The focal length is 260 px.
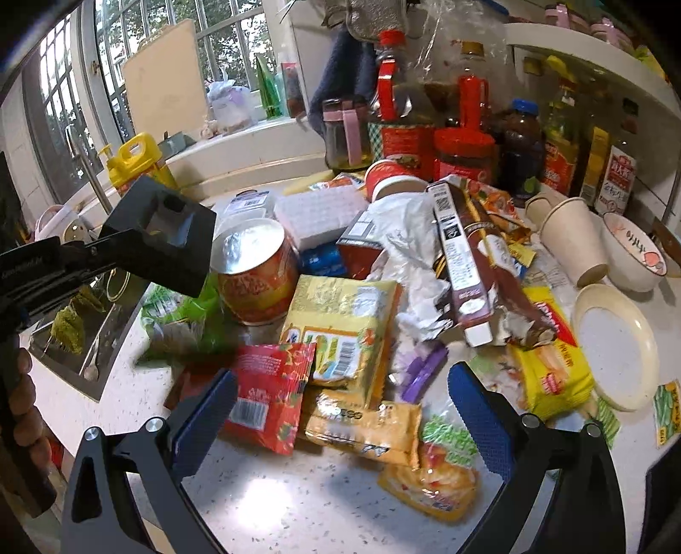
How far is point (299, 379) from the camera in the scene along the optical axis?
17.2 centimetres

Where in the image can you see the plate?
(617, 345)

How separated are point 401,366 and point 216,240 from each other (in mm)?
211

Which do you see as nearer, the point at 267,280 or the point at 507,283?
the point at 507,283

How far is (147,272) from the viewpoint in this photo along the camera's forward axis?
0.472 ft

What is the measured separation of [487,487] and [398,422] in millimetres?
88

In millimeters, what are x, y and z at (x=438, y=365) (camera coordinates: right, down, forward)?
(76, 56, 195)

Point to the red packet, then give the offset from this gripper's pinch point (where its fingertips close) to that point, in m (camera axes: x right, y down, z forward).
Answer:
(268, 401), offset (-0.052, 0.035, 0.035)

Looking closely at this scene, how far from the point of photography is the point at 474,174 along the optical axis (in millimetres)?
272

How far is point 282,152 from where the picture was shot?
46.2cm

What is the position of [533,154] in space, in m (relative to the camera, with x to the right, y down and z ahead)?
(0.281, -0.208, 0.266)

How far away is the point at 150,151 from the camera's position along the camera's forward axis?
0.367 m

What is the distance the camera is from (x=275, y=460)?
16.4 cm

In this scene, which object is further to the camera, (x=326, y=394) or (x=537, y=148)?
(x=537, y=148)

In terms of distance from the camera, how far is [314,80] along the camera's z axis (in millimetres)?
344

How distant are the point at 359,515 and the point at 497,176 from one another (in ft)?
1.430

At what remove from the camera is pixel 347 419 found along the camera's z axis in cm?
16.3

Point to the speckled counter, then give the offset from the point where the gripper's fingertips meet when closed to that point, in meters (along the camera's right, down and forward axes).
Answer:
(277,503), offset (-0.048, 0.113, 0.011)

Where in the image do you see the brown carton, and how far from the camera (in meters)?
(464, 264), 0.184 meters

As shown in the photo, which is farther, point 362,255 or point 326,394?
point 362,255

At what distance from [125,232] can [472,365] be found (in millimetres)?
271
